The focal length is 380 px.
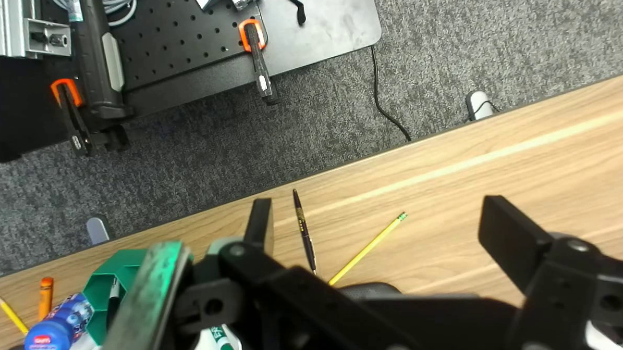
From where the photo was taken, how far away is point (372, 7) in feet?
1.74

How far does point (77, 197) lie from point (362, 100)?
3.467 ft

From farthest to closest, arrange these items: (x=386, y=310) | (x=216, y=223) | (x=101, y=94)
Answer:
(x=216, y=223)
(x=101, y=94)
(x=386, y=310)

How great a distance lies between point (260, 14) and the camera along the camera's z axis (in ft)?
1.73

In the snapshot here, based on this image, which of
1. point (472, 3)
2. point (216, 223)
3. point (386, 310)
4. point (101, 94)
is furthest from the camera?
point (472, 3)

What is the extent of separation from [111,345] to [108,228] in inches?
57.96

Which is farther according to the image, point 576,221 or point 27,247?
point 27,247

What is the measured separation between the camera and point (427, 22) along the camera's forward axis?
1.28 metres

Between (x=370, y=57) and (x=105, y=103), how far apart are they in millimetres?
968

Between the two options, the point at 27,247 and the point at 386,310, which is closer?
the point at 386,310

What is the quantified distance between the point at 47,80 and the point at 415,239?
58.1cm

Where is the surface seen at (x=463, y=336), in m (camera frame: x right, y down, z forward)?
(0.033, 0.035, 0.083)

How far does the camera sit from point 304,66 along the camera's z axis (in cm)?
54.4

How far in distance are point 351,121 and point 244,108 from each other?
1.227ft

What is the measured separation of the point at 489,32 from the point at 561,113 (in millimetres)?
856

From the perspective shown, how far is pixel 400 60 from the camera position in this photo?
1.30 m

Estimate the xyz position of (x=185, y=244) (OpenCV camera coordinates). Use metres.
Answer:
(-0.193, 0.107, 0.587)

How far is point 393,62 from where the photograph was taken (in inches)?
51.22

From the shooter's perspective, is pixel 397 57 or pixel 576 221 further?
pixel 397 57

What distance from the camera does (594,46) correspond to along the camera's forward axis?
51.59 inches

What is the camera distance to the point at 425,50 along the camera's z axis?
4.250 feet

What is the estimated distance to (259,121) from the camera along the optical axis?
1.33m

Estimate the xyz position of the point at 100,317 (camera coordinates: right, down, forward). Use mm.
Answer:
(-291, 198, 528)
